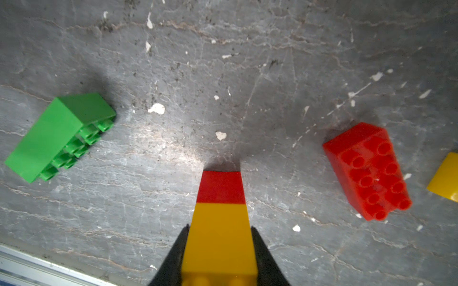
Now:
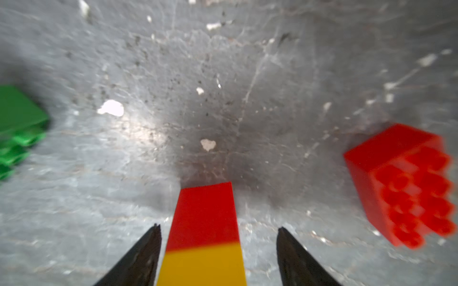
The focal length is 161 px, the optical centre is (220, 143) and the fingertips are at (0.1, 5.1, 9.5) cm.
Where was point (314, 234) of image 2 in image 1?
[305, 213]
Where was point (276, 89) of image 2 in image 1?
[269, 96]
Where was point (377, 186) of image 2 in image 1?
[344, 166]
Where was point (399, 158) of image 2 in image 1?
[357, 144]
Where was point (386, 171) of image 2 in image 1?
[348, 153]
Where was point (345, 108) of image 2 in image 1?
[320, 110]
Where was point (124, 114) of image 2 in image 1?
[165, 112]
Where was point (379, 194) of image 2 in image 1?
[347, 173]
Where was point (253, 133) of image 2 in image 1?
[253, 128]
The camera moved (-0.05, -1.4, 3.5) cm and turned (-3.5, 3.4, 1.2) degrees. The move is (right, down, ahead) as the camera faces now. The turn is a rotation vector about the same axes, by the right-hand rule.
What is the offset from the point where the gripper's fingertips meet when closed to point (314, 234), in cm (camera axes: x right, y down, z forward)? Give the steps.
Match in image 1: (305, 213)
Lens distortion: small
Corrected for the turn = (305, 213) rotated by (3.5, -3.4, -1.2) degrees = (293, 198)
Disparity in y = 198 - 234 = -36 px
Pixels from centre = 198 - 143 = 55 px
Depth = (focal length * move down - pixels from centre * move ahead) / disparity = (161 * (-1.4) - 55 * 3.5) / (-36) = (-225.4 - 192.5) / (-36) = -417.9 / (-36) = 11.6 cm
Right of the camera ≈ 6.8 cm
Down from the camera ≈ 6.1 cm
From the fingertips = (right, down, depth) - fingertips = (6.8, 6.1, 11.6) - (0.1, 5.1, 9.5) = (6.7, 1.0, 2.1) cm
Would closing now pinch that exact spot? no
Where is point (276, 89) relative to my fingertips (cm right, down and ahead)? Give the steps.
Match in image 1: (269, 96)
Lens distortion: small
Corrected for the turn = (269, 96) rotated by (3.5, -3.4, -1.2) degrees = (259, 85)
Disparity in x = 259 - 276 = -17 px
Pixels from centre = 259 - 220 = 39 px
Depth = (focal length * move right - pixels from centre * move ahead) / disparity = (161 * (-0.05) - 39 * 3.5) / (-17) = (-8.05 - 136.5) / (-17) = -144.55 / (-17) = 8.5 cm
Right of the camera ≈ 3.0 cm
Down from the camera ≈ -2.7 cm
From the fingertips = (right, down, depth) - fingertips = (3.0, -2.7, 8.5) - (0.1, 5.1, 9.5) = (2.9, -7.8, -1.0) cm
Would closing now pinch that exact spot? no
